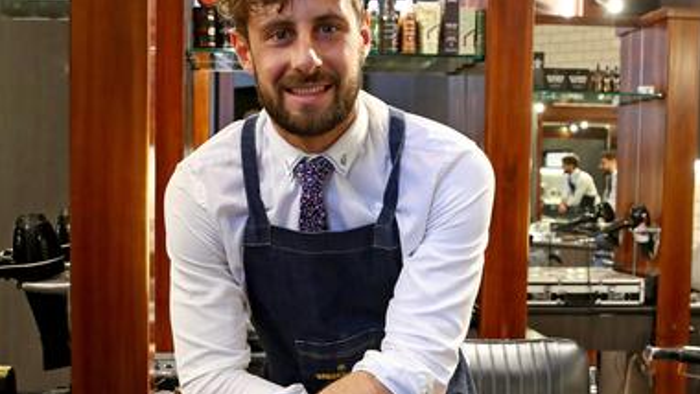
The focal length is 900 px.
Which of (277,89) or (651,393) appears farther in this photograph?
(651,393)

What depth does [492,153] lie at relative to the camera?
2.72 m

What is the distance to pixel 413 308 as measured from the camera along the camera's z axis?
134cm

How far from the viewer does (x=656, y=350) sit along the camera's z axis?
317 centimetres

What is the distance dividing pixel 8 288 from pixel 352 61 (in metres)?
1.43

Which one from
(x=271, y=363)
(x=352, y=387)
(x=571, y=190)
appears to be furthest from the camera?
(x=571, y=190)

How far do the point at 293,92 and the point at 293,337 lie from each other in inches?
16.0

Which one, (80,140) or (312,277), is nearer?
(312,277)

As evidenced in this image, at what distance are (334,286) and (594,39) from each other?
14.1 ft

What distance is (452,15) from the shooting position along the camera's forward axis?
2.81m

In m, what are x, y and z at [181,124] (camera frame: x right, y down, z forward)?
(-0.51, -0.22, 2.69)

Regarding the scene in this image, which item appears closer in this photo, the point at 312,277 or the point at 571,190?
the point at 312,277

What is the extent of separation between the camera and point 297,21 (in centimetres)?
132

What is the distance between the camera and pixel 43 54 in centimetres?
229

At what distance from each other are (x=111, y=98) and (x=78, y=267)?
35cm

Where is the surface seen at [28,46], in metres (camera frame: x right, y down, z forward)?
(-0.83, -0.39, 2.29)

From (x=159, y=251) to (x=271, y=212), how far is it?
4.61 feet

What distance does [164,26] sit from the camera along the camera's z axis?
2.61m

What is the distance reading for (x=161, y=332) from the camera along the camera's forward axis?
8.77 feet

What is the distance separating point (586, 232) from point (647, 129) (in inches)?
36.8

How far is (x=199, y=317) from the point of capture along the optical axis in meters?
1.41

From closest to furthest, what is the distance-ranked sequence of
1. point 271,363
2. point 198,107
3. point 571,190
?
1. point 271,363
2. point 198,107
3. point 571,190

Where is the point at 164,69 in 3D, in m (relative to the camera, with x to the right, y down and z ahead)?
(-0.55, -0.38, 2.63)
